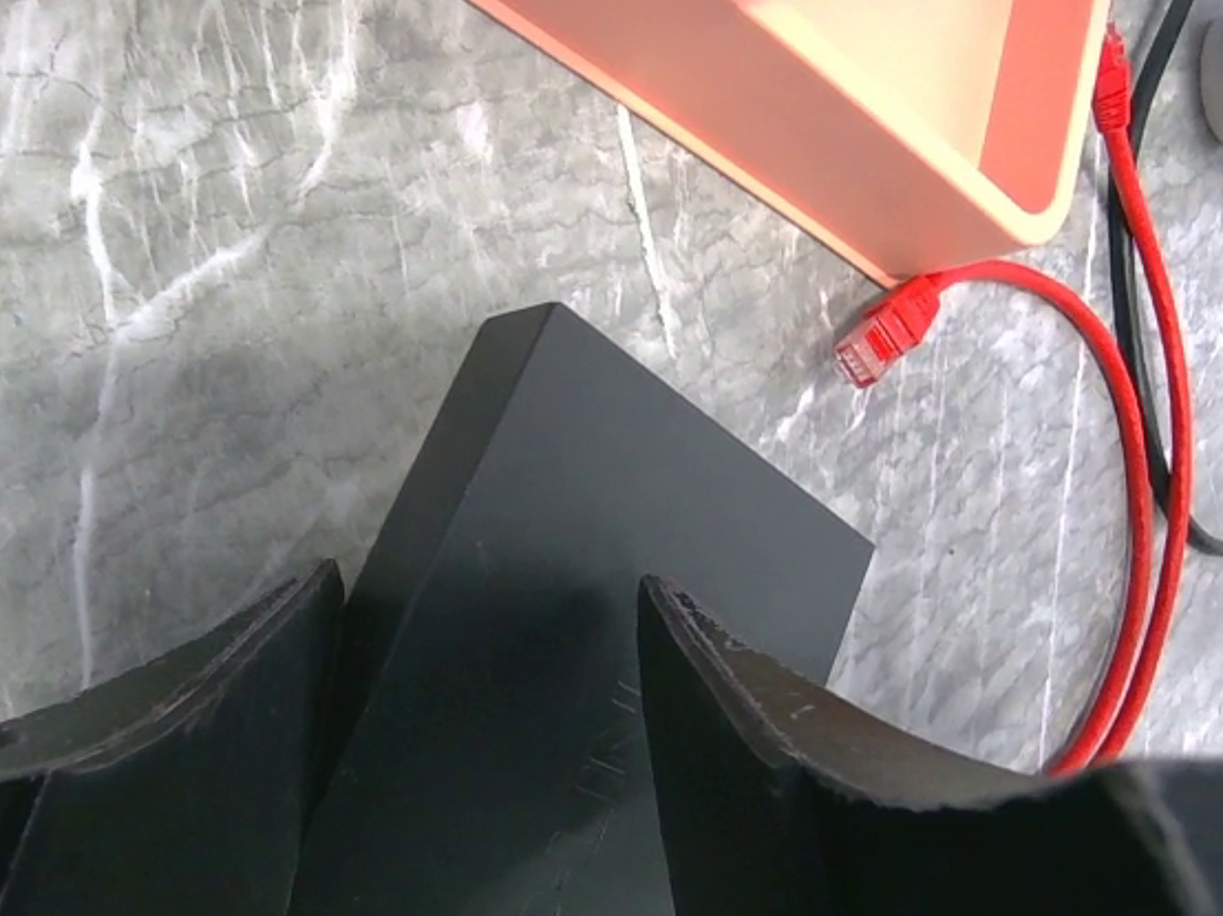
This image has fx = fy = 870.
For this image, determine the depth of the red plug at (x=901, y=318). A rough figure will do.
approx. 21 centimetres
Check whether the red plug at (x=901, y=318) measures more than 3.3 centimetres from side to side.
no
